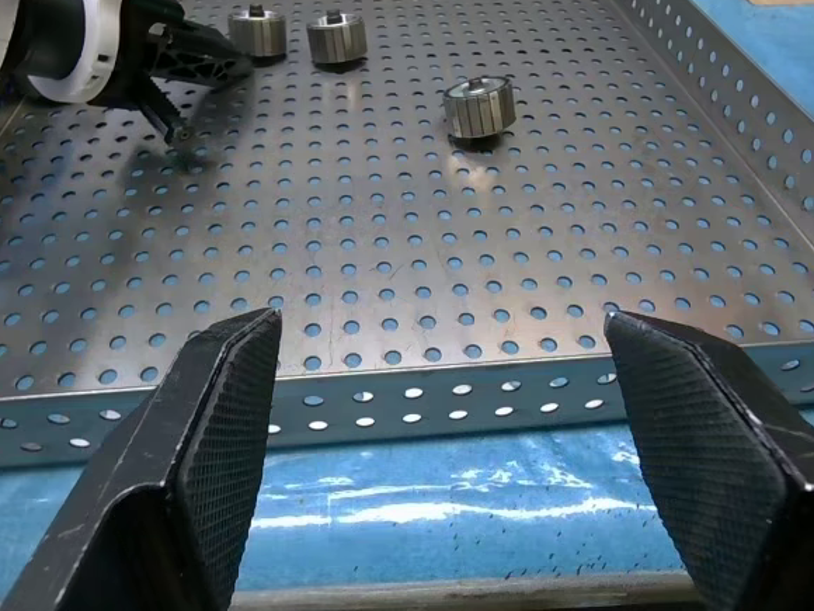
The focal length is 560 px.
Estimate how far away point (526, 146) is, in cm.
28.4
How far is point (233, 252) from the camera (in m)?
0.238
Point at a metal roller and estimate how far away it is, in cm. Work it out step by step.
Location: (479, 106)
Edges: (445, 112), (513, 102)
Span in pixels = √((513 - 445)² + (112 - 102)²) = 69 px
Actual span ≈ 3.4 cm
Depth = focal length × actual span / span in pixels = 560 × 3.4 / 69 = 27.6 cm
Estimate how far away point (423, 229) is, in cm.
24.3
